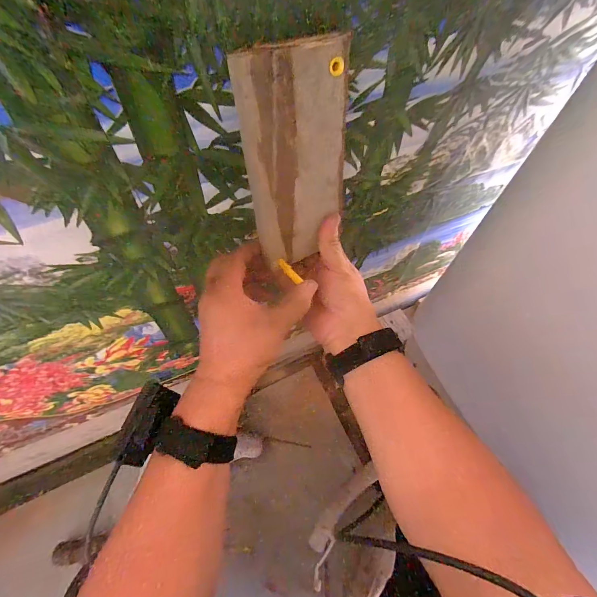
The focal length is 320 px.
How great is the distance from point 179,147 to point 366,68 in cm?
17.1

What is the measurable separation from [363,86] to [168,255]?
25.0 centimetres

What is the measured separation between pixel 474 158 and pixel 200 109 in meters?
0.380

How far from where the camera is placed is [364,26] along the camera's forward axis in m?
0.239

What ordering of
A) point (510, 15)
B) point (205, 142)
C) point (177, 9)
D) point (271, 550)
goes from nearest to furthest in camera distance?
point (177, 9)
point (205, 142)
point (510, 15)
point (271, 550)

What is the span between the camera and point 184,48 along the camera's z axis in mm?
205

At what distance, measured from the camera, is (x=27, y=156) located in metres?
0.212

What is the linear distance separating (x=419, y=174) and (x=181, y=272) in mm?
325

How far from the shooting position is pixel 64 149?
0.217 metres

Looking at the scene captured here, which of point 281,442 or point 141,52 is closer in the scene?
point 141,52

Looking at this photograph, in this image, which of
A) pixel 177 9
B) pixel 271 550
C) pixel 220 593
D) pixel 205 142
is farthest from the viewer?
pixel 271 550

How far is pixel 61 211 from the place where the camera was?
0.822 feet

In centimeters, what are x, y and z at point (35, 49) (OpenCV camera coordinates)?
(-14.7, -13.9, 17.6)

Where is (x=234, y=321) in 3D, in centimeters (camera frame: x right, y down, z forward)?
(-5.5, 2.0, 27.3)

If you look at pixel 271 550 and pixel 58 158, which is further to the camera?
pixel 271 550

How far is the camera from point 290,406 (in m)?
0.757

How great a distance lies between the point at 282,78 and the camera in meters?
0.219

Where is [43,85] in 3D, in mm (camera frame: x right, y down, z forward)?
(-152, -127, 188)

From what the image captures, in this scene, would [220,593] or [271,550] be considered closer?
[220,593]

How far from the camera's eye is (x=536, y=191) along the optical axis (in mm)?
323

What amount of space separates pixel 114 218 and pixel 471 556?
0.380 m

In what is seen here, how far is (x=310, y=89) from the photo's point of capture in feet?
0.768

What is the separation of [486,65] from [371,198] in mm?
169
